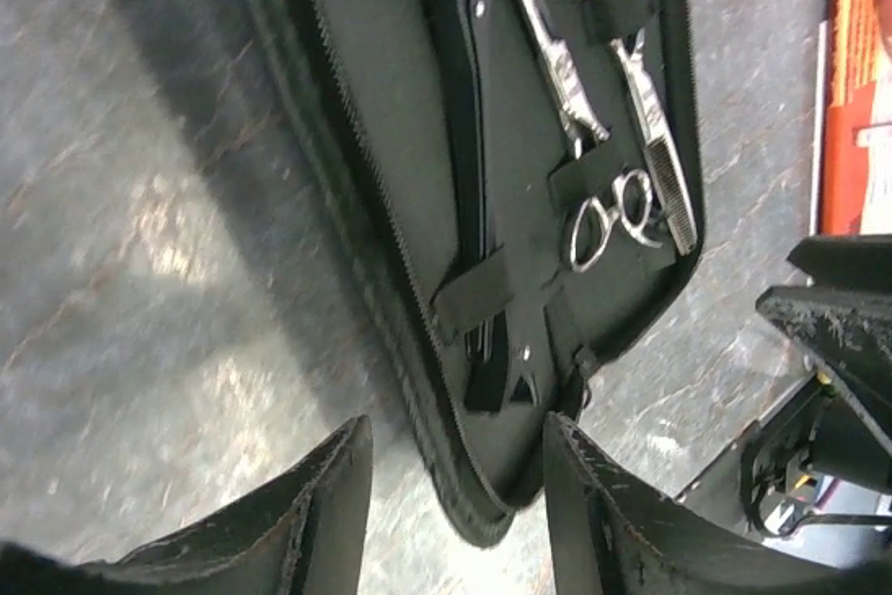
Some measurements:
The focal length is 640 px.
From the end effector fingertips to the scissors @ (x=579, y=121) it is 14.8 cm.
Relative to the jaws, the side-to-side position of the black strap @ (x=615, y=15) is 5.7 cm to the right.
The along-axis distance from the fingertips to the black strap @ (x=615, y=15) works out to 16.1 cm.
